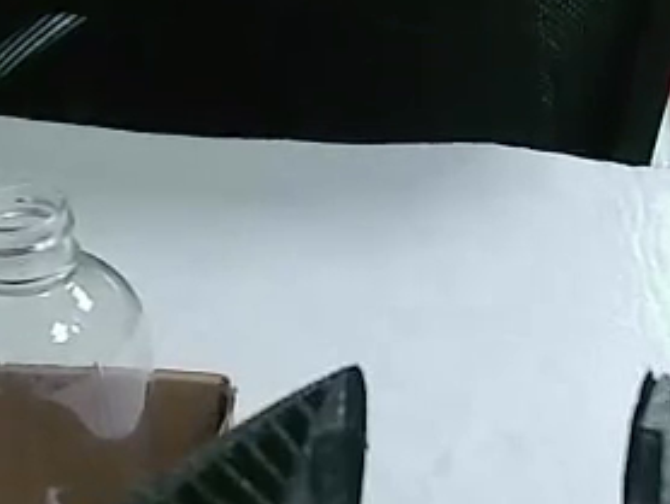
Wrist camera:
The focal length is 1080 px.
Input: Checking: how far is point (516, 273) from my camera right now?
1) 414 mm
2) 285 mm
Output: 1)
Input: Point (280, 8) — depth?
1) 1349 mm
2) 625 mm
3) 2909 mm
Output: 2)
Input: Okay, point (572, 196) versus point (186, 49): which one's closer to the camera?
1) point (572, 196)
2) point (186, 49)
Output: 1)
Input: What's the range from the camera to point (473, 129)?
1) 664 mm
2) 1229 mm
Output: 1)
